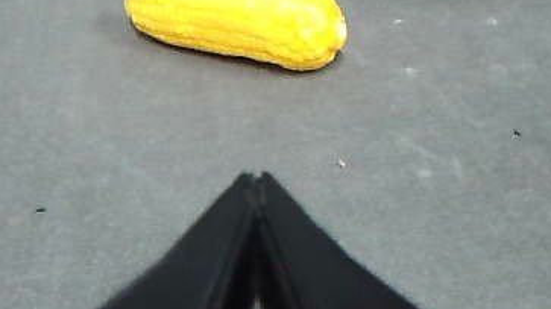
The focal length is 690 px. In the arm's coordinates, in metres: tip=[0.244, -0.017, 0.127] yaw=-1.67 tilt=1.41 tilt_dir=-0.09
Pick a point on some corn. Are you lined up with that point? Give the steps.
Corn: at (236, 20)
Spot straight below the gripper: below the picture
Offset right in the picture ≈ -0.015 m
Offset up in the picture ≈ 0.234 m
Picture right, in the arm's axes = (cos(yaw), sin(yaw)) = (cos(-1.67), sin(-1.67)) = (-0.099, -0.995)
Picture up, in the arm's axes = (-sin(yaw), cos(yaw)) = (0.995, -0.099)
Move = offset right × picture right + offset up × picture up = -0.015 × (-0.099, -0.995) + 0.234 × (0.995, -0.099) = (0.234, -0.008) m
New position = tip + move = (0.244, -0.017) + (0.234, -0.008) = (0.478, -0.025) m
Distance to move = √(0.234² + (-0.008)²) = 0.234 m
Lined up (within 0.02 m)? 0.234 ≥ 0.02, so no
